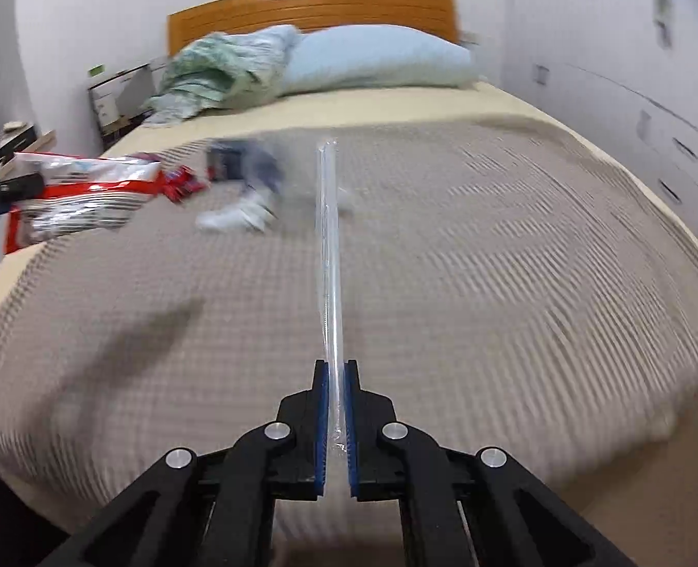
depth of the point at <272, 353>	10 inches
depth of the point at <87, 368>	9 inches
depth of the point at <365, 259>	14 inches
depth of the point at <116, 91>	49 inches
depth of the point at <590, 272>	13 inches
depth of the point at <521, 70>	58 inches
